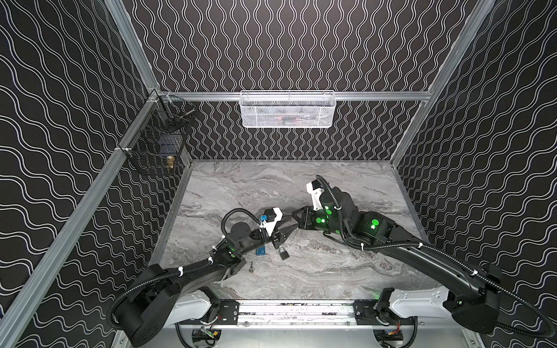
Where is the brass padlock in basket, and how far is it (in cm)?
(170, 158), 82.4 cm
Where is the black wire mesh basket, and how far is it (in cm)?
(155, 141), 95.6 cm
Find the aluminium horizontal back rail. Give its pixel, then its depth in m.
(160, 95), 0.922 m
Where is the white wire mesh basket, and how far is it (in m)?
(305, 111), 0.962 m
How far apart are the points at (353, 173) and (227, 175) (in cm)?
68.1
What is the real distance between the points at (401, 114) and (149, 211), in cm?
121.9
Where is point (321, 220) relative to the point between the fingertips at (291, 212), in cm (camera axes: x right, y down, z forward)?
7.2, 0.6, -11.5
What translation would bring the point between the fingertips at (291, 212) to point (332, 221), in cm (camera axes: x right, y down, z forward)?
8.8, 0.1, -16.6
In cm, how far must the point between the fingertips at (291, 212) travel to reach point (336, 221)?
20.0
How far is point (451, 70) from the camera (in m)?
0.84
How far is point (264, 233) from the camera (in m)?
0.68
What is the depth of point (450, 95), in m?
0.86
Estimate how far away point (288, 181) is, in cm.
111.9
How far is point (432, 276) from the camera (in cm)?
43.9
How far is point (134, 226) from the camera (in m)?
0.81
